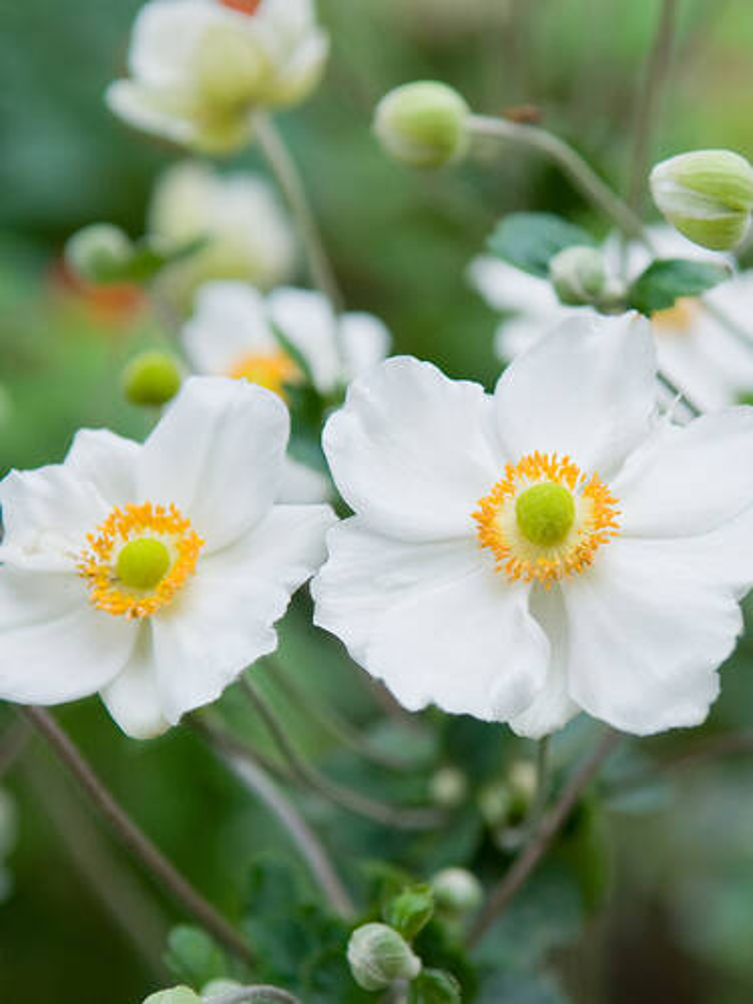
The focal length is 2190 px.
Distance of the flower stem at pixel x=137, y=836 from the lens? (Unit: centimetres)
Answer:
35.4
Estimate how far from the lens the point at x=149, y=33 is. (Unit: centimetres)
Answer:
42.5
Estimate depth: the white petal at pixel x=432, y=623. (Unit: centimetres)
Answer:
32.8
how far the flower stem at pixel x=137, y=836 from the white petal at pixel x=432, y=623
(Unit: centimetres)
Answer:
6.4
